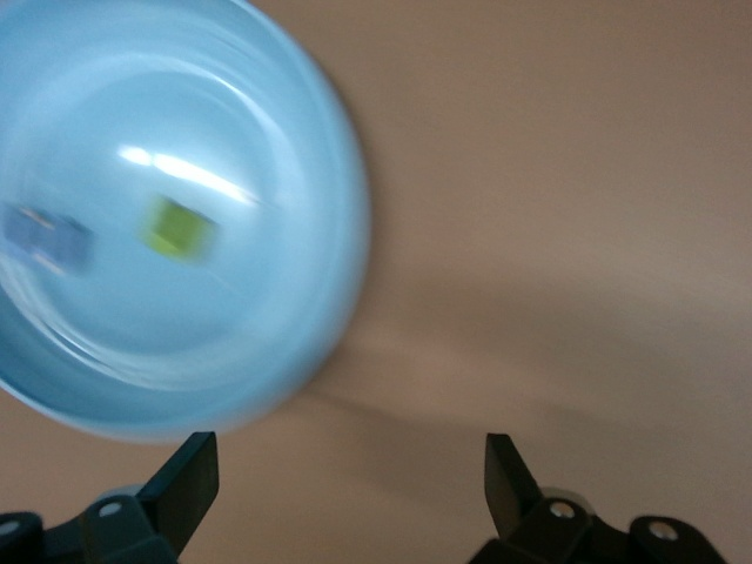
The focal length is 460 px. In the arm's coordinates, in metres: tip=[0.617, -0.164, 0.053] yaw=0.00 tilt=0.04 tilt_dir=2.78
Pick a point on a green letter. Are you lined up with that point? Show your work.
Green letter: pixel (178, 227)
Spot straight below the gripper: (363, 405)
Error right in the image ≈ -0.083 m
Error up in the image ≈ 0.087 m
Image right, in the arm's axes = (cos(yaw), sin(yaw)) = (cos(0.00), sin(0.00)) = (1.000, 0.000)
Image up, in the arm's axes = (-sin(yaw), cos(yaw)) = (0.000, 1.000)
Move = error right · image right + error up · image up = -0.083 · (1.000, 0.000) + 0.087 · (0.000, 1.000) = (-0.083, 0.087) m
Goal = tip + move = (0.617, -0.164) + (-0.083, 0.087) = (0.534, -0.077) m
Length of the move = √((-0.083)² + 0.087²) = 0.120 m
Lined up (within 0.02 m)? 0.120 ≥ 0.02, so no
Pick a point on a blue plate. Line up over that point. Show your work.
Blue plate: pixel (269, 140)
Spot straight below the gripper: (363, 405)
Error right in the image ≈ -0.039 m
Error up in the image ≈ 0.125 m
Image right, in the arm's axes = (cos(yaw), sin(yaw)) = (cos(0.00), sin(0.00)) = (1.000, 0.000)
Image up, in the arm's axes = (-sin(yaw), cos(yaw)) = (0.000, 1.000)
Move = error right · image right + error up · image up = -0.039 · (1.000, 0.000) + 0.125 · (0.000, 1.000) = (-0.039, 0.125) m
Goal = tip + move = (0.617, -0.164) + (-0.039, 0.125) = (0.578, -0.039) m
Length of the move = √((-0.039)² + 0.125²) = 0.131 m
Lined up before the move (within 0.02 m)? 0.131 ≥ 0.02, so no
